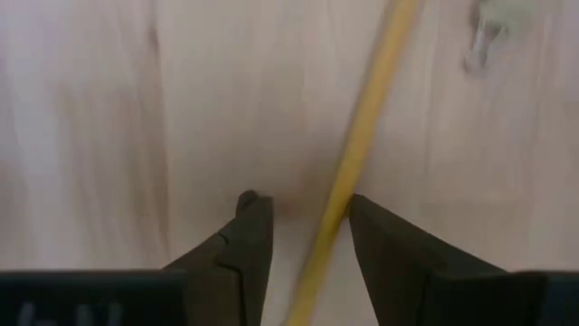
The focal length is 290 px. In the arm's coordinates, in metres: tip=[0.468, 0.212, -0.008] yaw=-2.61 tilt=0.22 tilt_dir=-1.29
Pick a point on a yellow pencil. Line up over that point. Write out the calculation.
Yellow pencil: at (356, 155)
Where the gripper would land: (318, 212)
Offset right in the image ≈ 0.013 m
Offset up in the image ≈ 0.022 m
Image right, in the arm's axes = (cos(yaw), sin(yaw)) = (cos(-2.61), sin(-2.61)) = (-0.862, -0.507)
Image up, in the arm's axes = (-sin(yaw), cos(yaw)) = (0.507, -0.862)
Move = offset right · image right + offset up · image up = 0.013 · (-0.862, -0.507) + 0.022 · (0.507, -0.862) = (0.000, -0.026) m
New position = tip + move = (0.468, 0.212) + (0.000, -0.026) = (0.468, 0.186) m
Distance to move = √(0.000² + (-0.026)²) = 0.026 m
Lined up before moving (within 0.02 m)? 0.026 ≥ 0.02, so no
